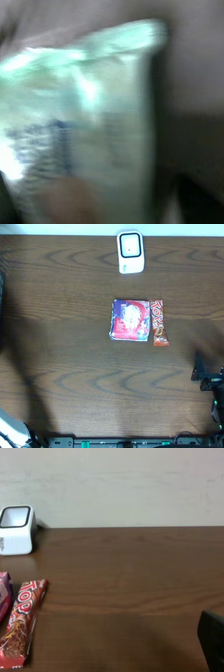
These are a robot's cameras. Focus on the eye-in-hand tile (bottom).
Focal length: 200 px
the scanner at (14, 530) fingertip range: 0.41m
